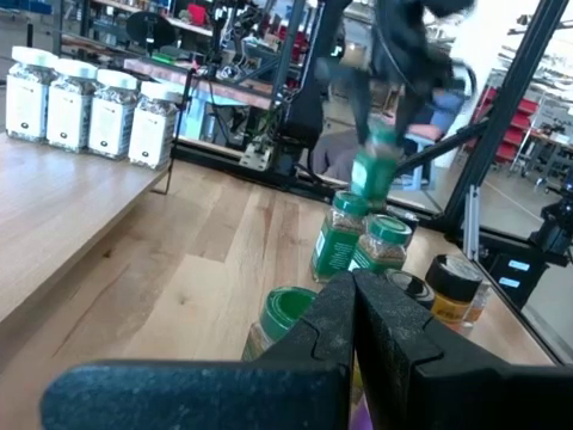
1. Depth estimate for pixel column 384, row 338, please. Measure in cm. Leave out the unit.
7.0
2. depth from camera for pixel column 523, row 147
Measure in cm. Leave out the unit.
434.4
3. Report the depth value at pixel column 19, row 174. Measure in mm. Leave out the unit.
418
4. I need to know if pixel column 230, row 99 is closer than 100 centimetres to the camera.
No
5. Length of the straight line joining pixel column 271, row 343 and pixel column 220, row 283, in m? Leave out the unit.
0.207
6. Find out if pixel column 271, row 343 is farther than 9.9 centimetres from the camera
Yes
